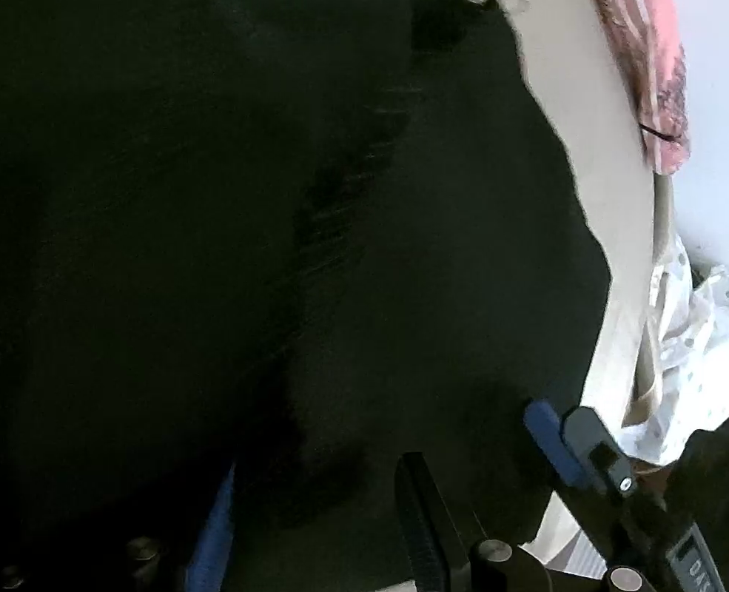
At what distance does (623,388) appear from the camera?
0.571 m

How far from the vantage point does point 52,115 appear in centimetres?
7.1

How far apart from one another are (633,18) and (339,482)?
0.509m

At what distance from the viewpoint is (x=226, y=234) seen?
10.7cm

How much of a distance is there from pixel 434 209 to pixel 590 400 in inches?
14.64

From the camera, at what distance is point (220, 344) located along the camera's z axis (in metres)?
0.108

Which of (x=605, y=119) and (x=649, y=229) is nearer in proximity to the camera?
(x=605, y=119)

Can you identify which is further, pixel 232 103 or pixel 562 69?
pixel 562 69

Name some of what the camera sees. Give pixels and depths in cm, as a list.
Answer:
- spotted white cloth (687, 346): 90.8 cm
- black pants (95, 213): 8.2 cm

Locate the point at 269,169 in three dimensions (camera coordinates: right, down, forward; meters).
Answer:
(-0.024, -0.033, 0.113)

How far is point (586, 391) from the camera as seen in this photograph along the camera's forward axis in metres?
0.414

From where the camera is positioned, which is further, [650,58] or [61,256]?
[650,58]

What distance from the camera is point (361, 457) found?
0.464ft

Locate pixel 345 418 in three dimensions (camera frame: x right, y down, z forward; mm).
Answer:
(-6, 38, 138)

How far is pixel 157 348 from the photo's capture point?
0.096m

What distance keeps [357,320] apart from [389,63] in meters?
0.086

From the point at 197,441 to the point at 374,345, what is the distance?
0.065 m

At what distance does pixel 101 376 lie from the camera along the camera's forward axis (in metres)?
0.086
